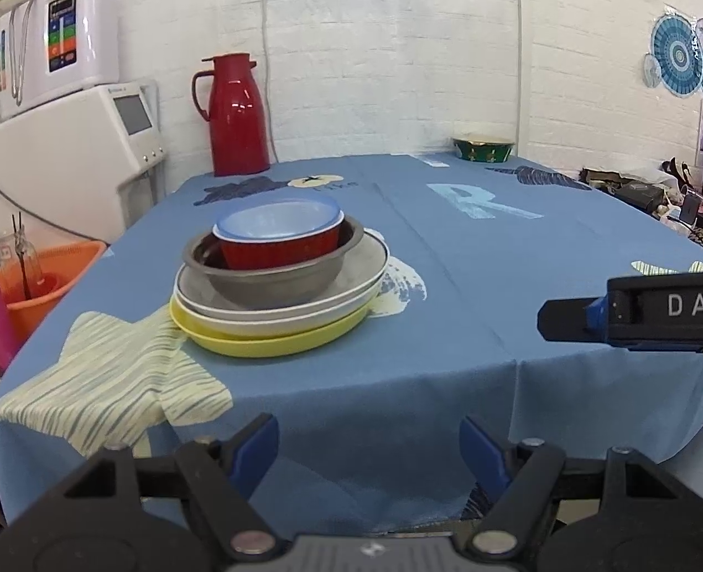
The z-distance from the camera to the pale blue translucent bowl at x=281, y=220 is 34.4 centimetres.
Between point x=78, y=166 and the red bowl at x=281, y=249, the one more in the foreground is the red bowl at x=281, y=249.
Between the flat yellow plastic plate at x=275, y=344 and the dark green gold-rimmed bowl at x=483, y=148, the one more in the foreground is the flat yellow plastic plate.
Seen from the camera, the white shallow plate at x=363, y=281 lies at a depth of 31.0 centimetres.
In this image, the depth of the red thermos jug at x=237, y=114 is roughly 85.3 centimetres.
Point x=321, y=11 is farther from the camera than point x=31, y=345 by 54.6 centimetres.
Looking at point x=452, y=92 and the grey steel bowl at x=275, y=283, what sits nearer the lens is the grey steel bowl at x=275, y=283.
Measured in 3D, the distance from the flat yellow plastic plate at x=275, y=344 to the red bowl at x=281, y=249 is 6.7 centimetres.
